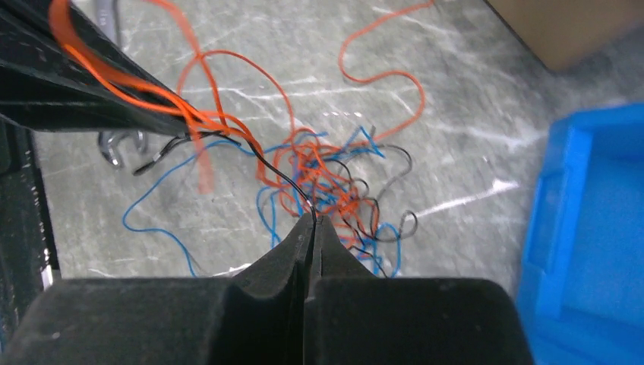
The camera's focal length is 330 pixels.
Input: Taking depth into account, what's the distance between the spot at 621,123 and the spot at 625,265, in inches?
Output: 5 inches
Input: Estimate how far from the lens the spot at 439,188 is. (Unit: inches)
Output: 11 inches
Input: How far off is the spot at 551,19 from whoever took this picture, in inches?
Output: 9 inches
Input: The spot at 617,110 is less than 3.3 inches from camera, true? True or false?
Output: false
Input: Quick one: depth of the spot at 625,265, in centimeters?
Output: 26 centimeters
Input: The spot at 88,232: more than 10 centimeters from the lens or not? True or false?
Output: true
